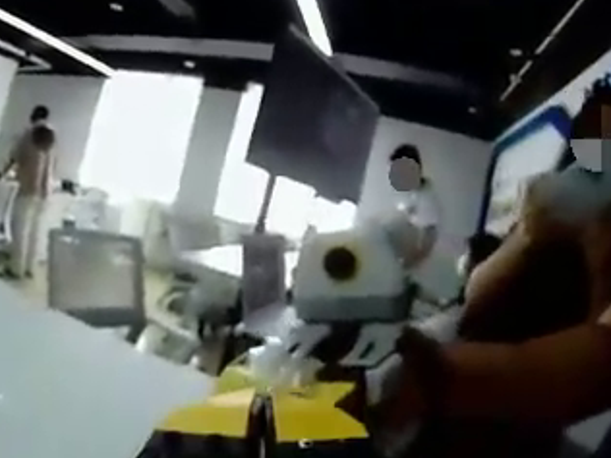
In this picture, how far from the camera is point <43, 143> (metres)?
roughly 3.050 metres
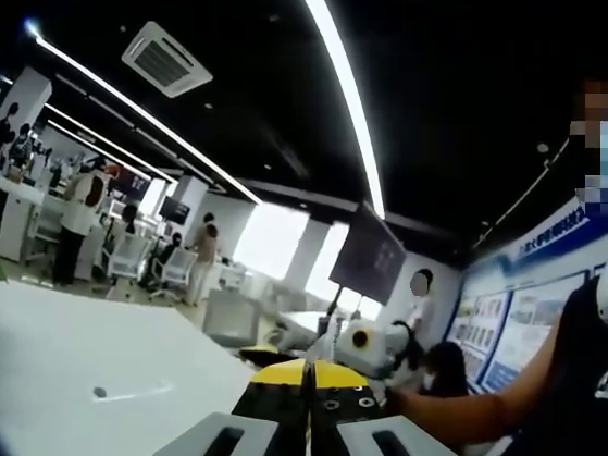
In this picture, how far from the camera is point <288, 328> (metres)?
roughly 2.255 metres
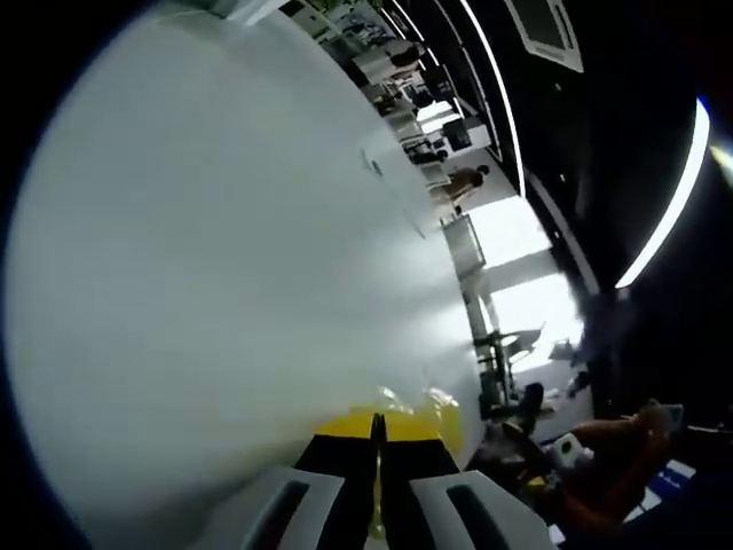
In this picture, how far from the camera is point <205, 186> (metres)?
roughly 0.110 metres
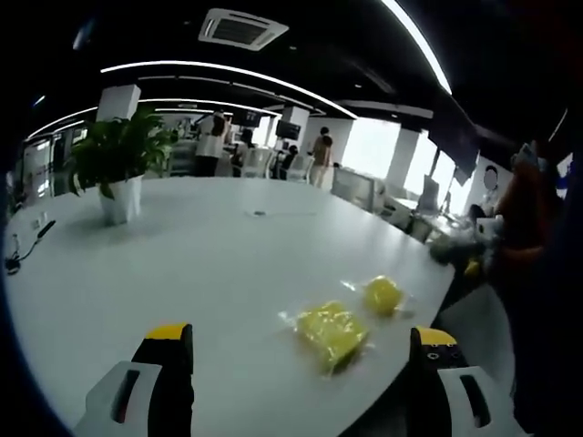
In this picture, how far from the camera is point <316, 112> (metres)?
roughly 5.787 metres
